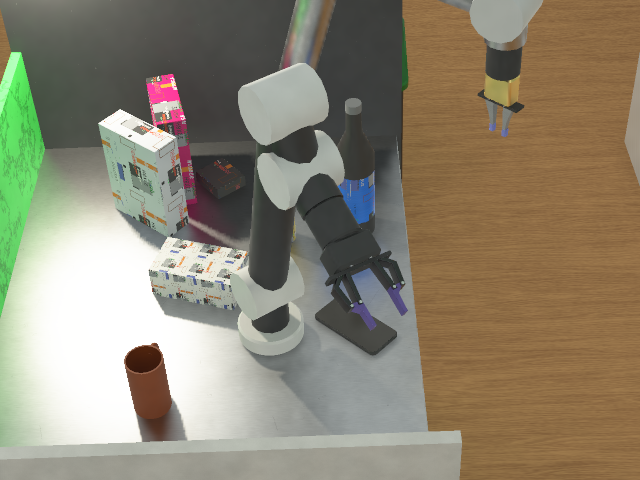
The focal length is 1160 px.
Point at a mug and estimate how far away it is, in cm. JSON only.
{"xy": [148, 381], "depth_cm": 190.6}
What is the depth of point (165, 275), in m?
2.15
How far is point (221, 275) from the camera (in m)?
2.13
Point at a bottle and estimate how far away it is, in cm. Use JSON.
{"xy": [358, 167], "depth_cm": 216.8}
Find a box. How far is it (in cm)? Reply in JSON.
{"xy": [196, 272], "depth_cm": 213.8}
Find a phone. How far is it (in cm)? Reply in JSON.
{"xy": [356, 328], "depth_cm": 209.6}
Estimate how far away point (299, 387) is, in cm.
200.8
